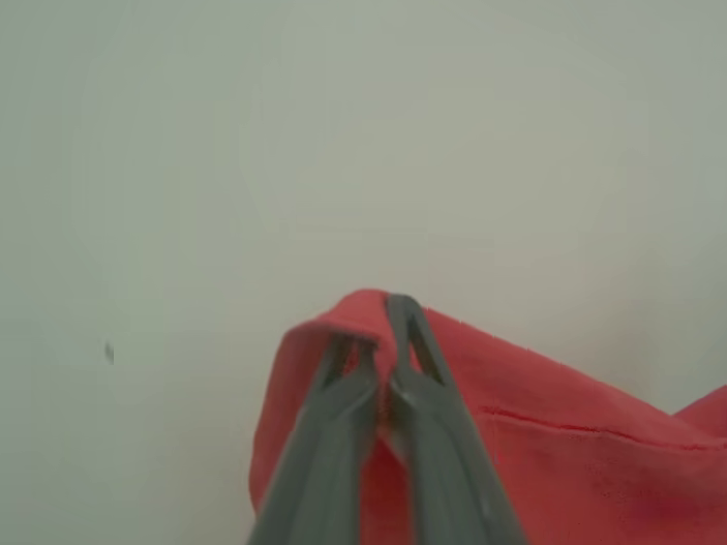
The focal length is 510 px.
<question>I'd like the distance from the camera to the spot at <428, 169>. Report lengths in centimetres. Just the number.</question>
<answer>34.8</answer>
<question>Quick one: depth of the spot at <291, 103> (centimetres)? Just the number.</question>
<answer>24.0</answer>
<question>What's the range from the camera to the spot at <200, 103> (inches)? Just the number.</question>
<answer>8.9</answer>
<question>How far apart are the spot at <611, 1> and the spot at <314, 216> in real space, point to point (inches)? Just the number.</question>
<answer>12.5</answer>
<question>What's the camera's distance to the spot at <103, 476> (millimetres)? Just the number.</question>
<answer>243</answer>
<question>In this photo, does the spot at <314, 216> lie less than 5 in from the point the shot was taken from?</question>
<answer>No</answer>
